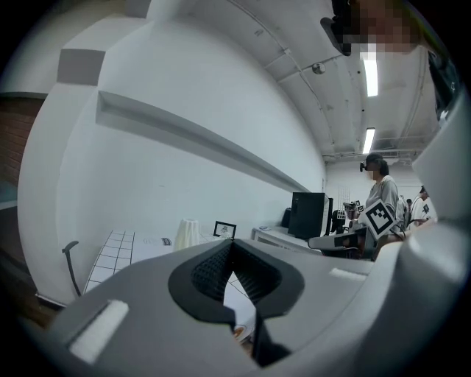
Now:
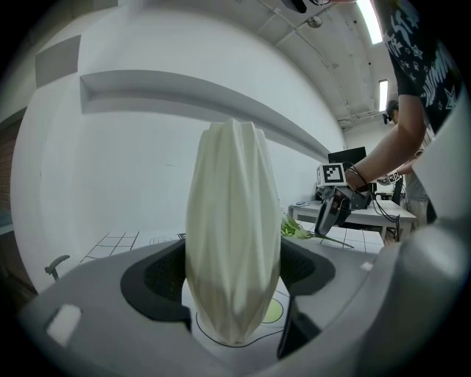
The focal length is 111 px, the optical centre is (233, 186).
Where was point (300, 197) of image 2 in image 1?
[264, 222]
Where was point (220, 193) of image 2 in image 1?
[183, 238]
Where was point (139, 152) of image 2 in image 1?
[140, 172]
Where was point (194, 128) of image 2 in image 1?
[185, 158]
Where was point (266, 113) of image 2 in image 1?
[246, 153]
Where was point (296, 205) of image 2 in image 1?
[259, 228]
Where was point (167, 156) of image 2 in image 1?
[161, 179]
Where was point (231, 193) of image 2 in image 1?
[185, 238]
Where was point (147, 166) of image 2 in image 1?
[145, 184]
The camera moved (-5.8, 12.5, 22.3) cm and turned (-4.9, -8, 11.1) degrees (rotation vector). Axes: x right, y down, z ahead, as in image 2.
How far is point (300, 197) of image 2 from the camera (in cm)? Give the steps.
Same point in image 1: (264, 222)
Lens distortion: too large to triangulate
Estimated depth: about 111.1 cm
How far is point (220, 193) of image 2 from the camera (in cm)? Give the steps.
Same point in image 1: (183, 238)
Lens distortion: too large to triangulate
Estimated depth: about 7.7 cm
